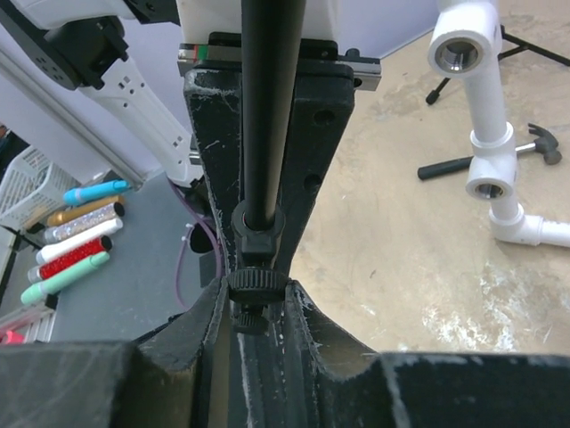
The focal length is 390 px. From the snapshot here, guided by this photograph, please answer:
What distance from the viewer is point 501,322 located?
42.1 cm

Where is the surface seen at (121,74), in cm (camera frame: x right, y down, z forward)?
(-19.2, -16.4, 44.5)

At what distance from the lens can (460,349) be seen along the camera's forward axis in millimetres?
424

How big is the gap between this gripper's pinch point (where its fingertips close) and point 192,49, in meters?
0.095

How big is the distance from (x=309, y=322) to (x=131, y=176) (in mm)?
905

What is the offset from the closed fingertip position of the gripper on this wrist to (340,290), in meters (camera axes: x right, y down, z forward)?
(0.085, 0.076, 0.384)

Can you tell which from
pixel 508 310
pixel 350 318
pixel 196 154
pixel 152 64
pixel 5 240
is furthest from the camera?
pixel 5 240

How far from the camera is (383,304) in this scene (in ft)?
1.613

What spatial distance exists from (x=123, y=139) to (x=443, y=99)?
658 mm

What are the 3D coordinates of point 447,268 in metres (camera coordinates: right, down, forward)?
(0.198, 0.067, 0.481)

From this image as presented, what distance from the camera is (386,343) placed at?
462mm

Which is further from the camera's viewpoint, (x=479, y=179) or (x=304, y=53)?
(x=479, y=179)

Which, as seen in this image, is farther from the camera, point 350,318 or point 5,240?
point 5,240

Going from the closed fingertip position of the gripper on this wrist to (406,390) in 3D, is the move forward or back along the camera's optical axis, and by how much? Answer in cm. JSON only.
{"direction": "back", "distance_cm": 11.5}

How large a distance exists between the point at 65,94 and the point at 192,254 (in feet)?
1.374

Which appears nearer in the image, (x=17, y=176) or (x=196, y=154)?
(x=196, y=154)

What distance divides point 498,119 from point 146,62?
25.99 inches

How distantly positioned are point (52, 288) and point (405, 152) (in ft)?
2.512

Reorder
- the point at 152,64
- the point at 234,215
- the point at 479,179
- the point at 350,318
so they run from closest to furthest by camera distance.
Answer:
1. the point at 234,215
2. the point at 479,179
3. the point at 350,318
4. the point at 152,64

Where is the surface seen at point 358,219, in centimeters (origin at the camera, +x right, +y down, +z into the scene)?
(10.8, 0.9, 58.3)

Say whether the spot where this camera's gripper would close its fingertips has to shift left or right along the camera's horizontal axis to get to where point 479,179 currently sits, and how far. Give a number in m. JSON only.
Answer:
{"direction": "right", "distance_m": 0.180}

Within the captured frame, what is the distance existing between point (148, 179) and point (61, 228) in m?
0.242

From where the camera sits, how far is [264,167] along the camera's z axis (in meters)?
0.101

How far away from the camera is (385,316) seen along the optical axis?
0.483 m

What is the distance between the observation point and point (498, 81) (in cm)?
30.0

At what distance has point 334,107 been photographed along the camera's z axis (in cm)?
14.2

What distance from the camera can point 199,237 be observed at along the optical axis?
0.715 metres
